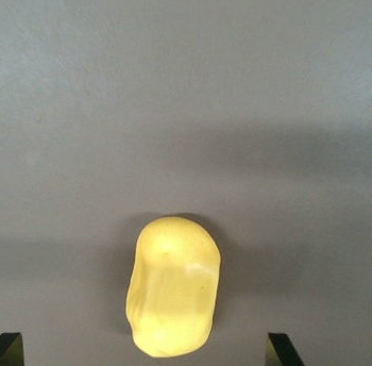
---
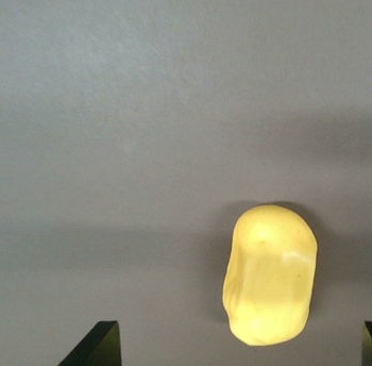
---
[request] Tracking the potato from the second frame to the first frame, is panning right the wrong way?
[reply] yes
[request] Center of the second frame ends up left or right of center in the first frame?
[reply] left
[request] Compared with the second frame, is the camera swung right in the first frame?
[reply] yes
